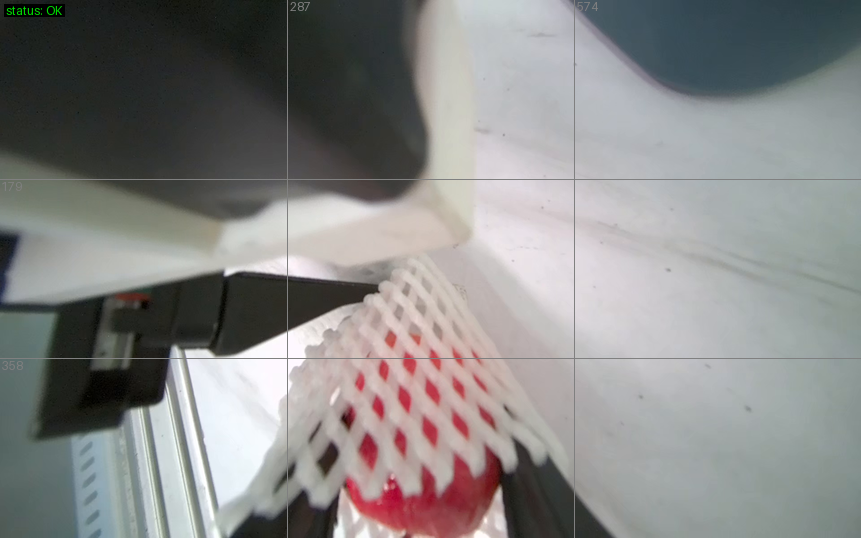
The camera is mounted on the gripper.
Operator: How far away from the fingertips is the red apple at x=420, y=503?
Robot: 20 mm.
